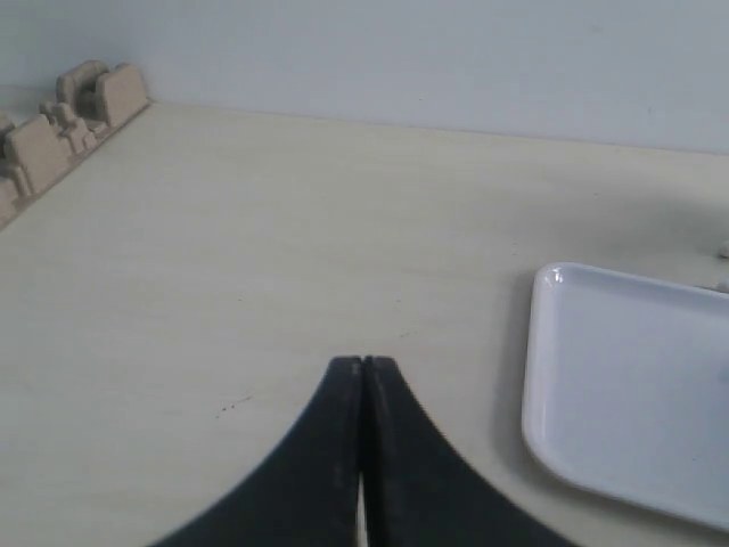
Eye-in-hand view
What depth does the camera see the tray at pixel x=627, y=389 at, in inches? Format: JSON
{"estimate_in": 13.8}

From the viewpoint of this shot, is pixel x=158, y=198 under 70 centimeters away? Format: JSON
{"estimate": true}

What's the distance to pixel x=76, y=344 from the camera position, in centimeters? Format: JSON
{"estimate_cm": 36.8}

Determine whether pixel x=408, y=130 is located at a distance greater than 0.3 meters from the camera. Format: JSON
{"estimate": true}

